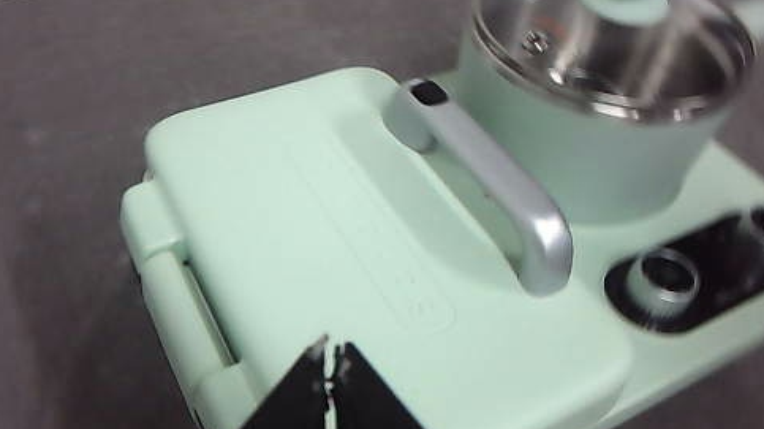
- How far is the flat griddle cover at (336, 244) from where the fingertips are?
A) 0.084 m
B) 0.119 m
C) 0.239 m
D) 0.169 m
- C) 0.239 m
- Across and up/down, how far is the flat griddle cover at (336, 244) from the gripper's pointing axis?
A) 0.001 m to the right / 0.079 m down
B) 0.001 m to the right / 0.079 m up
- A) 0.001 m to the right / 0.079 m down
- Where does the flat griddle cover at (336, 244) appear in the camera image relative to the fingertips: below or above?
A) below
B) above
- B) above
